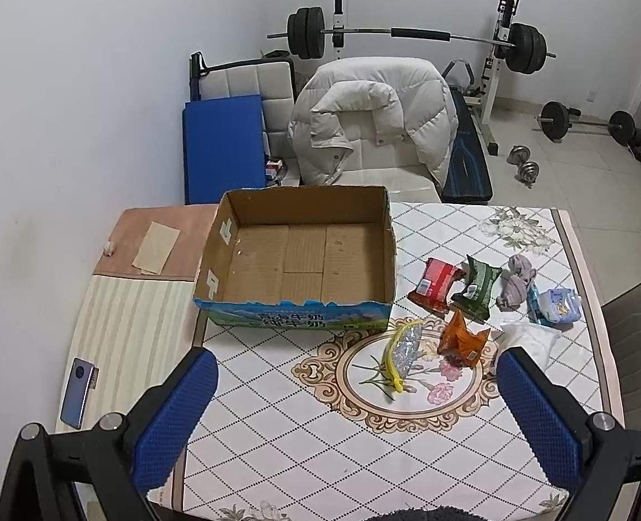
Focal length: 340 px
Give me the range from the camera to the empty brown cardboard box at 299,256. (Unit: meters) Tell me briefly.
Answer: I'd say 0.676 m.
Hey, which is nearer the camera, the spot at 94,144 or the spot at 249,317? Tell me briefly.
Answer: The spot at 249,317 is nearer the lens.
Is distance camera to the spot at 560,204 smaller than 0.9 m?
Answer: no
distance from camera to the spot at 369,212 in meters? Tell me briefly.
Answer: It's about 0.676 m away.
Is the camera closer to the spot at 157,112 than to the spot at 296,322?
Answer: no
